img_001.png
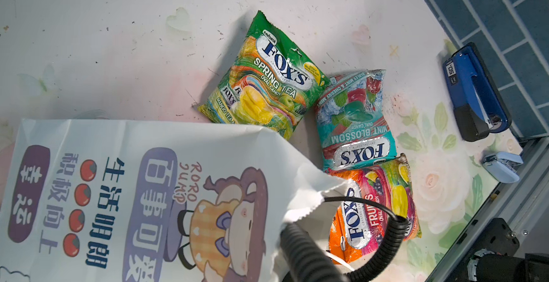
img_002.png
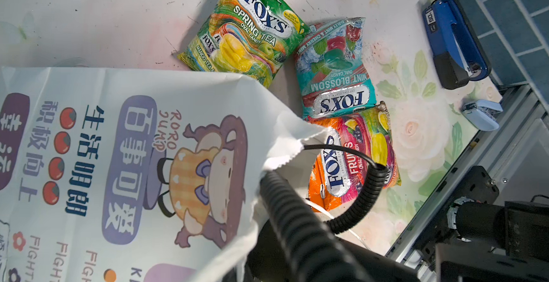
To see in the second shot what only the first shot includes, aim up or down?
up
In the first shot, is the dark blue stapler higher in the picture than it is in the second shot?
no
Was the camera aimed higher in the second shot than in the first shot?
no
